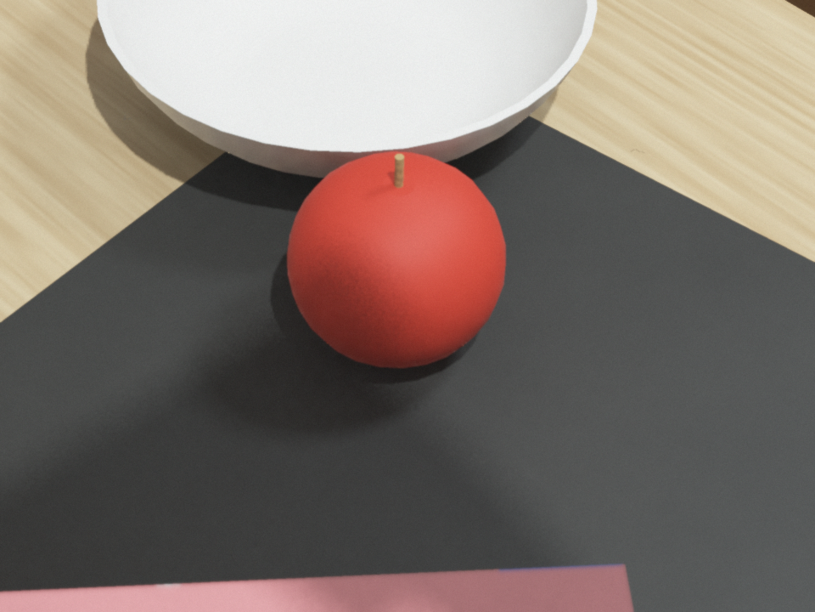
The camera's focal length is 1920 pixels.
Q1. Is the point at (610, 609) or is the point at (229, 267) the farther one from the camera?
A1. That's the point at (229, 267).

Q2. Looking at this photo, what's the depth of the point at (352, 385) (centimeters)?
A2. Maybe 54.8 cm.

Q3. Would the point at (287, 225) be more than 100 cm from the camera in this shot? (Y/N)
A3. N

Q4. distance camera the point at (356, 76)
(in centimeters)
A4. Somewhere near 63.9 cm.

